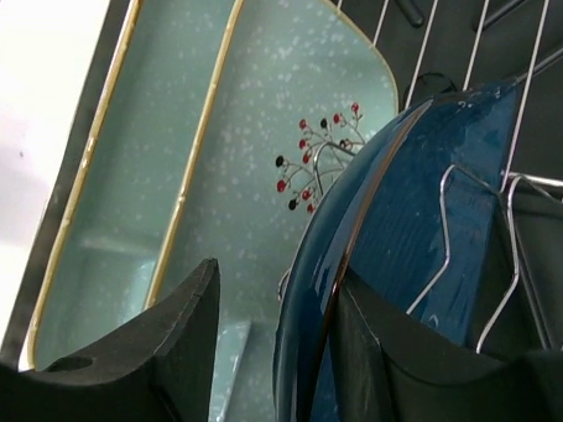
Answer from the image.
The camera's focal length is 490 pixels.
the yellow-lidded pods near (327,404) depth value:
not in frame
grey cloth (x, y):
not visible
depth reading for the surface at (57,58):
50.7 centimeters
